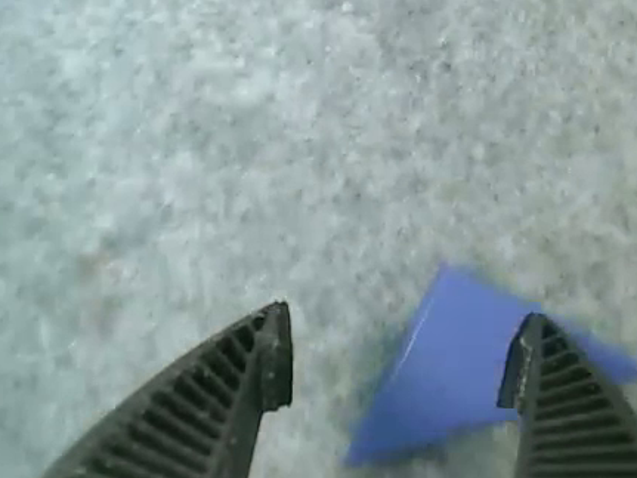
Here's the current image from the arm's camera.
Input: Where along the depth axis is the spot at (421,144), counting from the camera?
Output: 16.1 cm
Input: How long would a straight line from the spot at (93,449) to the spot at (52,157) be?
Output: 9.4 cm
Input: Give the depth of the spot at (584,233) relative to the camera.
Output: 15.8 cm
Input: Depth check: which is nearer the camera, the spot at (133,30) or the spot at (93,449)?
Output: the spot at (93,449)
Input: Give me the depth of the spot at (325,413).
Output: 15.8 cm
